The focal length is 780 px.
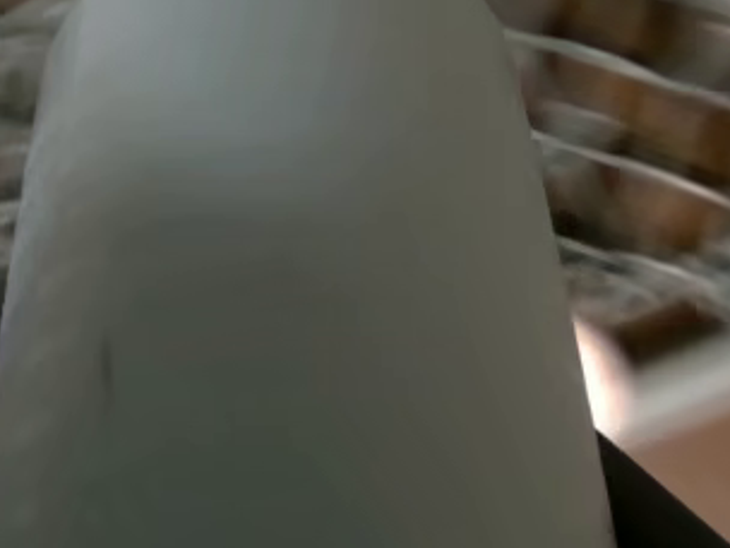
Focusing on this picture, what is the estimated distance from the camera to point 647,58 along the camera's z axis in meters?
0.322

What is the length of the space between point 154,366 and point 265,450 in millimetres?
11

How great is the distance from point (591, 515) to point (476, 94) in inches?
1.60

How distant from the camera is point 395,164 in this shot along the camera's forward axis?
67 mm

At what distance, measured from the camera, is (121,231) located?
0.206ft

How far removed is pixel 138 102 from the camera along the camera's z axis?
0.068m

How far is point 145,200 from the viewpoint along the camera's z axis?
0.063 metres

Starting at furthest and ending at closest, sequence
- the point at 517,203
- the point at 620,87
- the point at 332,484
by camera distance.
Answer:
1. the point at 620,87
2. the point at 517,203
3. the point at 332,484

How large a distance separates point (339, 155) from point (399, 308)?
0.014m

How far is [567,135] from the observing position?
32.6cm

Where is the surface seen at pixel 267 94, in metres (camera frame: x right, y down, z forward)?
(-0.009, -0.016, 0.067)

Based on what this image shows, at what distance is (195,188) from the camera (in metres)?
0.063

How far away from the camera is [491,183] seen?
7.4 cm

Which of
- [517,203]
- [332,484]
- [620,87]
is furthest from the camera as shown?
[620,87]

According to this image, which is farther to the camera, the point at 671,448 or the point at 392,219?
the point at 671,448

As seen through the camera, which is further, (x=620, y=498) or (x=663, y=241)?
(x=663, y=241)

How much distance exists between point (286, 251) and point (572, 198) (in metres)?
0.283

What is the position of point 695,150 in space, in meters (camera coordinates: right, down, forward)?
(0.132, -0.050, 0.321)

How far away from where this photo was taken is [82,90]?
0.074 meters

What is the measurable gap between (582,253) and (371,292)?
27.8 centimetres

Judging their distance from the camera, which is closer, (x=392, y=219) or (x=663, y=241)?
(x=392, y=219)

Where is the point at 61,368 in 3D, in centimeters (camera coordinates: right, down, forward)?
(-2.4, 0.7, 6.1)
